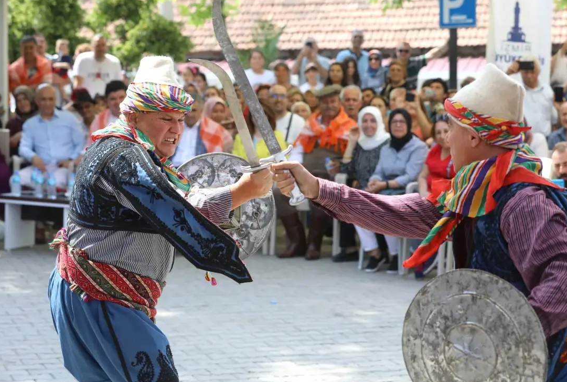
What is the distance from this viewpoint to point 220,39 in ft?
12.3

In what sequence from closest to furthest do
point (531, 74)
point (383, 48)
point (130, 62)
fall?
1. point (531, 74)
2. point (130, 62)
3. point (383, 48)

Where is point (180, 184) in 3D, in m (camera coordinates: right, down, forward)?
(-0.38, -0.02, 3.47)

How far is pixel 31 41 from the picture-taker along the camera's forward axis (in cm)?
1325

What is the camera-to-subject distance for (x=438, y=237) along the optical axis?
314cm

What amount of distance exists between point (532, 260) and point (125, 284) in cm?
147

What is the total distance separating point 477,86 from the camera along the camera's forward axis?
3.08 meters

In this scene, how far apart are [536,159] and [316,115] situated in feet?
24.3

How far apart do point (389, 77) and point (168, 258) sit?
8.45 m

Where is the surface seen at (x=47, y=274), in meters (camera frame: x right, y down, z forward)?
(-2.22, 0.78, 9.01)

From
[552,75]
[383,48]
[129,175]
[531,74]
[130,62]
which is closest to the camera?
[129,175]

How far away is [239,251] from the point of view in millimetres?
3475

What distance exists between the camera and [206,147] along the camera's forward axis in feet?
32.5

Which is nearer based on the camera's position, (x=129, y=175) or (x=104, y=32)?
(x=129, y=175)

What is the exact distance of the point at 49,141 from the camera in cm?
1078

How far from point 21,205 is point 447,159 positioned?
458 cm

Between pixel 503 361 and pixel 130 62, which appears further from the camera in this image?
pixel 130 62

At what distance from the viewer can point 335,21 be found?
87.7 feet

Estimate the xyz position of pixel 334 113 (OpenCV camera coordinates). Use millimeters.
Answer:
(556, -842, 10281)

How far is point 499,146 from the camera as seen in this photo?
3.06 meters

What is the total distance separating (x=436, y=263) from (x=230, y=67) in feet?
18.8

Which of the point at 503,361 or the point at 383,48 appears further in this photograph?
the point at 383,48

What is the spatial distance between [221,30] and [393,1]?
1655 cm
